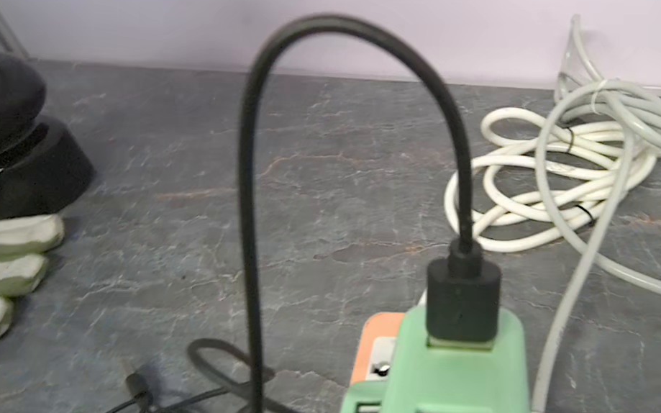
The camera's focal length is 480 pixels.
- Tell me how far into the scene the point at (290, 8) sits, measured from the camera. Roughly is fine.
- 56 centimeters
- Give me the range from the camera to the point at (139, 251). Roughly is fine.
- 41 centimeters
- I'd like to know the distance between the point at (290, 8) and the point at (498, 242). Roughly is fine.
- 37 centimeters
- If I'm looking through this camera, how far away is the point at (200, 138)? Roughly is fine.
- 51 centimeters
